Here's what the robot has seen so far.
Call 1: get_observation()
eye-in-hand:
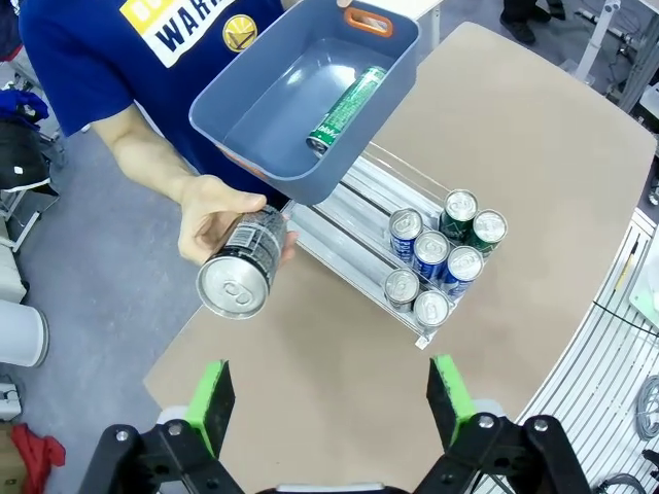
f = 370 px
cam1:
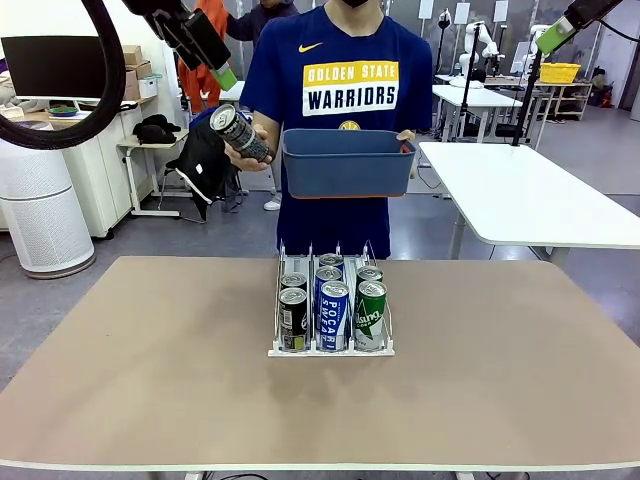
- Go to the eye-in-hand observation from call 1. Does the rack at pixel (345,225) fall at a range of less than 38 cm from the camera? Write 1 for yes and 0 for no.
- 0
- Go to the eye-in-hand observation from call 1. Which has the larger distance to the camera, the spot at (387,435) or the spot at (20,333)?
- The spot at (20,333).
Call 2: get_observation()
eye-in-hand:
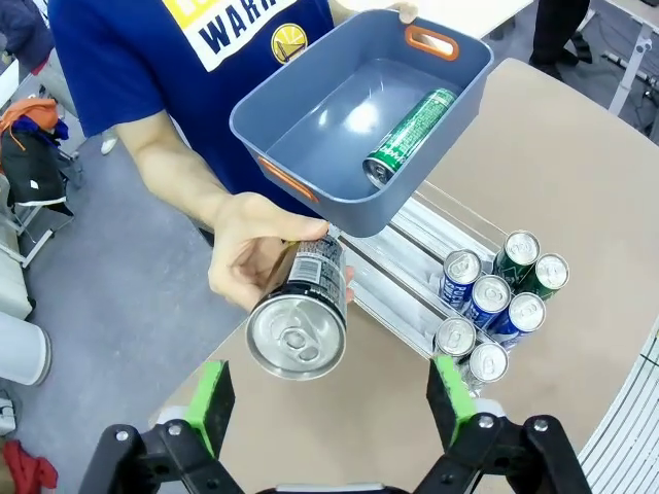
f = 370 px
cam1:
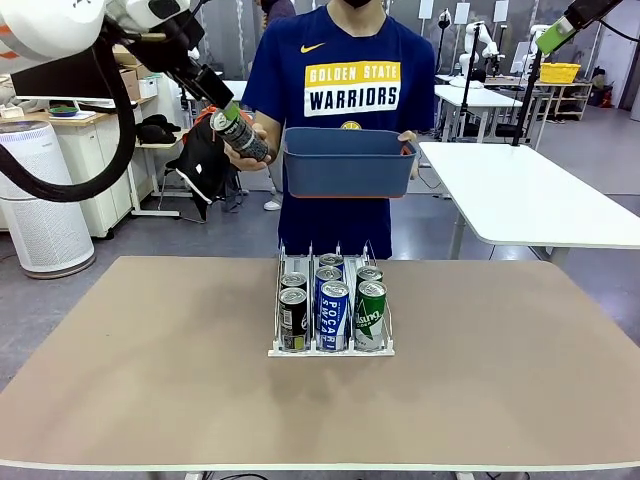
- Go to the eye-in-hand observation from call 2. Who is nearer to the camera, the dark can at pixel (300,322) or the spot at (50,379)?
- The dark can at pixel (300,322).
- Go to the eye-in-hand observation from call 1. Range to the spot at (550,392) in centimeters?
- 65.5 cm.
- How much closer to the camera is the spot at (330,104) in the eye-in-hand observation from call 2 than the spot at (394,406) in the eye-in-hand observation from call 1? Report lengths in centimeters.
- 13.1 cm.
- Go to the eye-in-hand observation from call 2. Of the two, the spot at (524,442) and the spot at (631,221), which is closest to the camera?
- The spot at (524,442).
